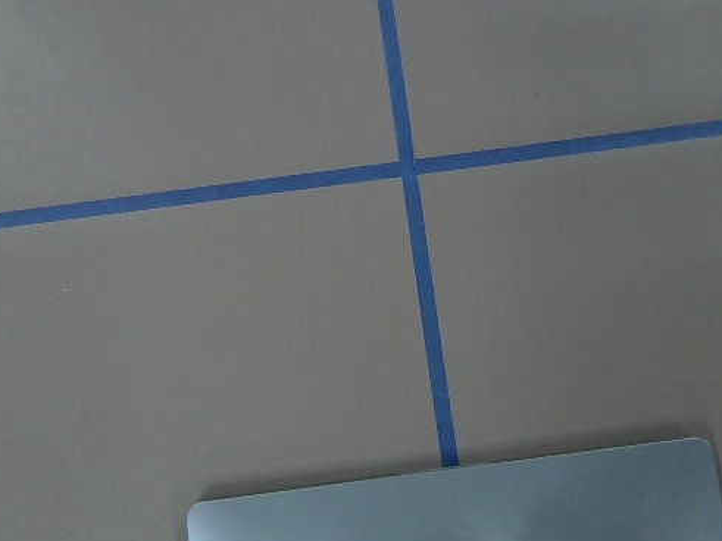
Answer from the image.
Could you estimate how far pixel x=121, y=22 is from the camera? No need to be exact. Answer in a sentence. Pixel x=121, y=22 is at a depth of 0.44 m.
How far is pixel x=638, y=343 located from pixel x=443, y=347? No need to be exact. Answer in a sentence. Pixel x=443, y=347 lies at a distance from pixel x=638, y=343 of about 0.12 m.
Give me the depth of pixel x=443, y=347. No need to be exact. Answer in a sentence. The distance from the camera to pixel x=443, y=347 is 0.42 m.
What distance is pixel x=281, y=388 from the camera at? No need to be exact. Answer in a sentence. Pixel x=281, y=388 has a depth from the camera of 0.42 m.
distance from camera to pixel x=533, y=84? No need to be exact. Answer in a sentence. Seen from the camera, pixel x=533, y=84 lies at a depth of 0.44 m.
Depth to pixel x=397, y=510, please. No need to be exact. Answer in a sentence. The z-distance from the camera to pixel x=397, y=510 is 0.41 m.
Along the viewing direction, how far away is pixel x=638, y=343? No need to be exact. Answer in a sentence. In camera coordinates, pixel x=638, y=343 has a depth of 0.42 m.
